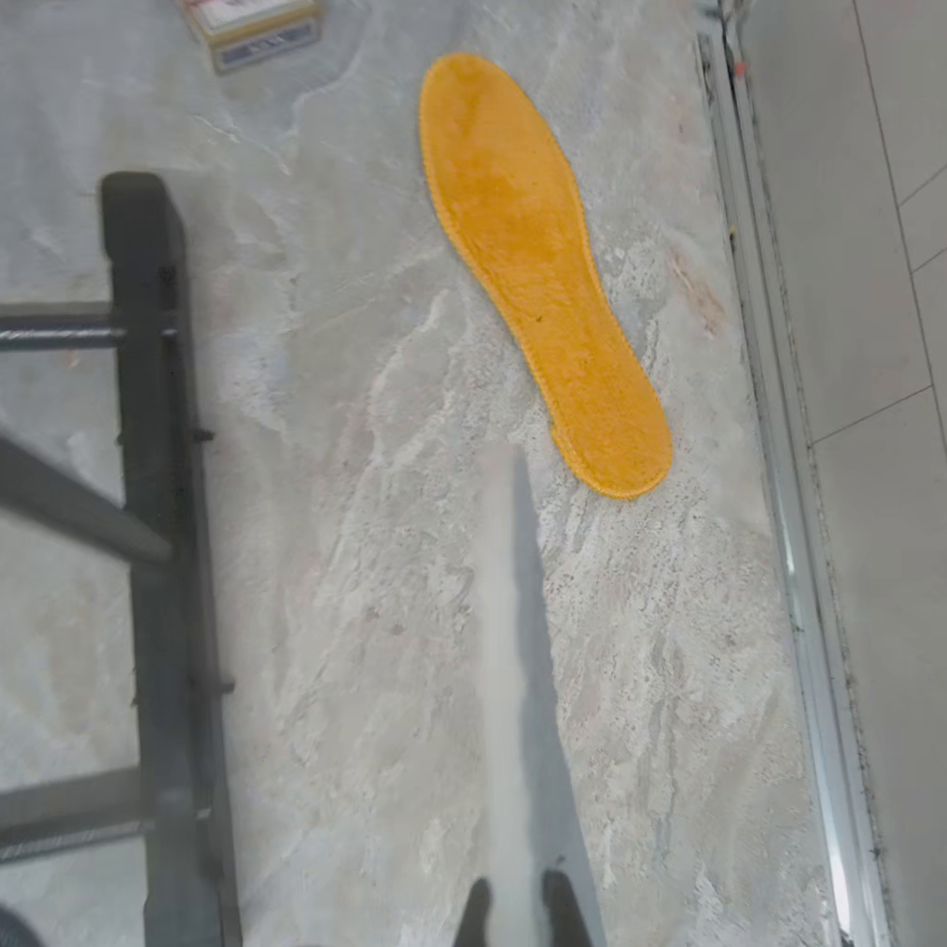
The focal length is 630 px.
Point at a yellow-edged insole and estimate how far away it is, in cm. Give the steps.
Pixel: (496, 166)
Opposite edges: (436, 61), (656, 484)
Size in pixels = √((656 − 436)² + (484 − 61)²) = 477 px
Real size ≈ 25.1 cm
Depth = focal length × real size / size in pixels = 630 × 25.1 / 477 = 33.2 cm
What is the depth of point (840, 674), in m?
0.386
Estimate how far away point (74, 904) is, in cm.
24.5
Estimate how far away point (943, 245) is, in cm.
30.2
